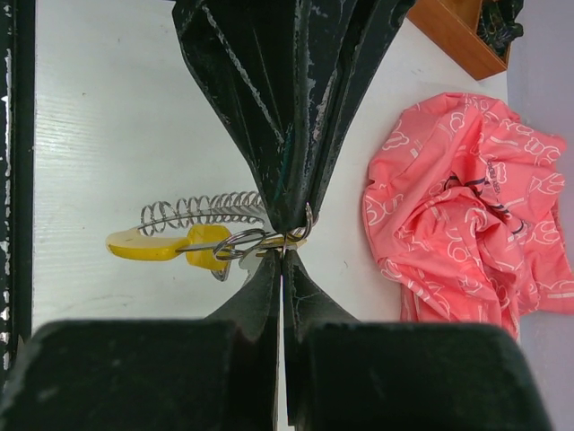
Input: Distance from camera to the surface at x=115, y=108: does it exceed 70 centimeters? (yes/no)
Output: no
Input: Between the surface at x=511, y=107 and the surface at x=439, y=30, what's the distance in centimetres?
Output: The distance of the surface at x=511, y=107 from the surface at x=439, y=30 is about 25 centimeters.
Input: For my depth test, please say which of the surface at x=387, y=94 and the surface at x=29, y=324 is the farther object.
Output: Between the surface at x=29, y=324 and the surface at x=387, y=94, the one that lies farther from the camera is the surface at x=387, y=94.
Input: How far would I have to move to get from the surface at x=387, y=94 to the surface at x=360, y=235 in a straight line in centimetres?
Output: The surface at x=387, y=94 and the surface at x=360, y=235 sit about 20 centimeters from each other.
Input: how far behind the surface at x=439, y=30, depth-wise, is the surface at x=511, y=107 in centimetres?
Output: Relative to the camera, the surface at x=511, y=107 is deeper than the surface at x=439, y=30 by 14 centimeters.
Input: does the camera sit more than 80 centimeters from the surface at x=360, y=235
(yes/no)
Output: no
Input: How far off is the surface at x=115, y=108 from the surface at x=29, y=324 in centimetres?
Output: Taking depth into account, the surface at x=29, y=324 and the surface at x=115, y=108 are 18 centimeters apart.
